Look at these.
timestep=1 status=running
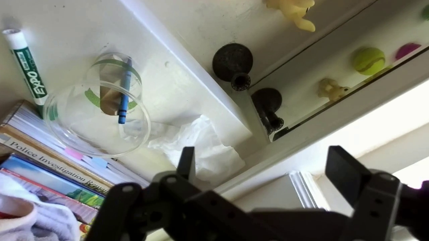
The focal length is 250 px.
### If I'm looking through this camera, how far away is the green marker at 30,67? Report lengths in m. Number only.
0.29

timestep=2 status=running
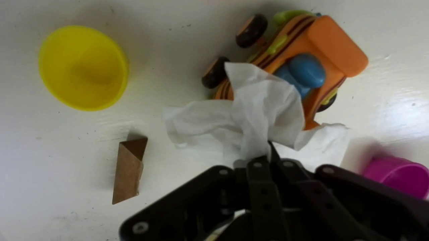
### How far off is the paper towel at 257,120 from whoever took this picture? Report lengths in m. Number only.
0.14

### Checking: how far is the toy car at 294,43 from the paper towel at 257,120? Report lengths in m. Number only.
0.07

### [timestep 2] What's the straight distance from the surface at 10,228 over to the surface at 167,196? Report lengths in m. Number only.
0.26

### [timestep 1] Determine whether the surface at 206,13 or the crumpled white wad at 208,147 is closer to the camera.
crumpled white wad at 208,147

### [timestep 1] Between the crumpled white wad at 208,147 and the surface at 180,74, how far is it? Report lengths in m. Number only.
0.12

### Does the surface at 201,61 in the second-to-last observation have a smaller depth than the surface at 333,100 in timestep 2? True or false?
false

